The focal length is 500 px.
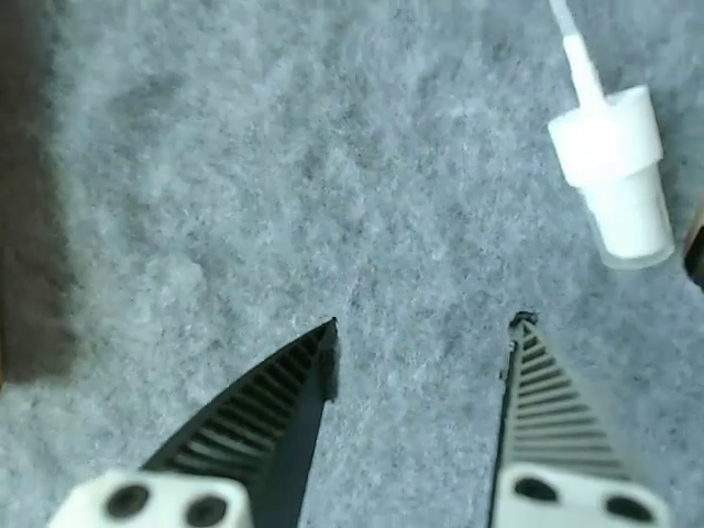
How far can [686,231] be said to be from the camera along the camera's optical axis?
137 millimetres

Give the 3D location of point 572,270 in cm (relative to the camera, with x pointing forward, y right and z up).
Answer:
(14.3, 6.4, -0.2)

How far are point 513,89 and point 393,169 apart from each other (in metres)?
0.038

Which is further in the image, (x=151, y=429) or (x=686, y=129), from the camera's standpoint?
(x=151, y=429)

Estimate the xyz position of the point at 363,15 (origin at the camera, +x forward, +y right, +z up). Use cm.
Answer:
(13.5, 0.3, 6.7)

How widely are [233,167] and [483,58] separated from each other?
77mm

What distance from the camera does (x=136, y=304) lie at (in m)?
0.165

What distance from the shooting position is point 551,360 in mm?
110

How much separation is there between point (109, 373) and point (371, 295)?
9.7 cm

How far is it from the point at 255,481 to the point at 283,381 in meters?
0.029

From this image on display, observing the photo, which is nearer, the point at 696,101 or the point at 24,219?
the point at 696,101

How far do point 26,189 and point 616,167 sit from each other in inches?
6.81

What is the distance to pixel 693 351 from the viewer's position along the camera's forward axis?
0.471 ft

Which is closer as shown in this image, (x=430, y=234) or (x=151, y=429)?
(x=430, y=234)

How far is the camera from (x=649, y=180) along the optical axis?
0.121 m

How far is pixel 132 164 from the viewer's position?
0.503ft

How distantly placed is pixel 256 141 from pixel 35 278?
0.092m

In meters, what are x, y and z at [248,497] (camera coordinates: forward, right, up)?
(0.076, -0.016, -0.035)

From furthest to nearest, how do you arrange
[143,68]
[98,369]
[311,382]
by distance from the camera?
1. [98,369]
2. [143,68]
3. [311,382]

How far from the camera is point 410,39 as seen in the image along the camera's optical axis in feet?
0.444

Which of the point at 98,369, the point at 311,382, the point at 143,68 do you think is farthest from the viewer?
the point at 98,369

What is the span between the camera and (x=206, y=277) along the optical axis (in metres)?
0.160

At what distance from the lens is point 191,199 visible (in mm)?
154
